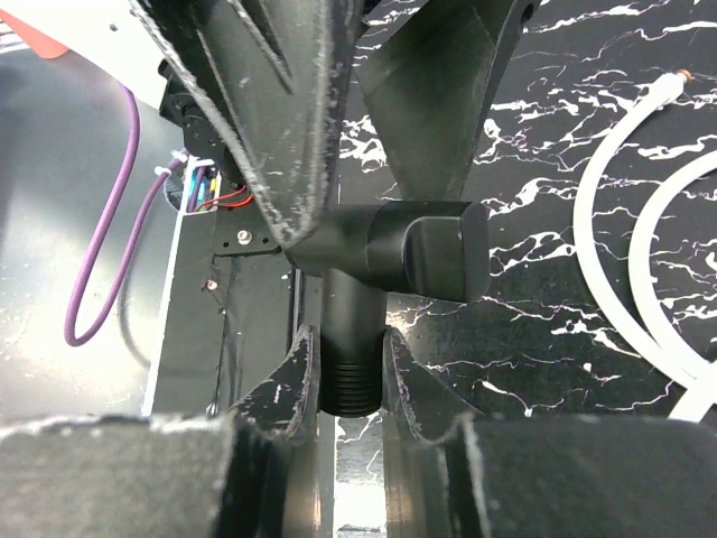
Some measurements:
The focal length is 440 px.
**Point 12,350 from point 426,399, distance?
A) 0.499 meters
B) 0.738 meters**
A) 0.499 meters

**I want to know how far point 426,399 is from the camera.
A) 0.082 meters
B) 0.038 meters
C) 0.008 meters
D) 0.018 meters**
A) 0.082 meters

**Could you estimate how far point 551,243 is from the camera?
A) 0.371 meters
B) 0.231 meters**
A) 0.371 meters

**Looking at this photo, what's the depth of point 191,365?
A) 0.232 meters
B) 0.140 meters
C) 0.385 meters**
C) 0.385 meters

**If I'm looking through this camera, how far away is point 182,323?
A) 0.402 meters
B) 0.260 meters**
A) 0.402 meters

**How far off is point 12,350 from whoever took this picture?
A) 0.174 meters
B) 0.427 meters
C) 0.111 meters
D) 0.272 meters**
B) 0.427 meters

**How far is point 560,240 away from point 551,243?**
0.008 meters

**From this vantage point, how far off is point 560,240?
A) 0.196 meters
B) 0.054 meters
C) 0.103 meters
D) 0.371 meters**
D) 0.371 meters

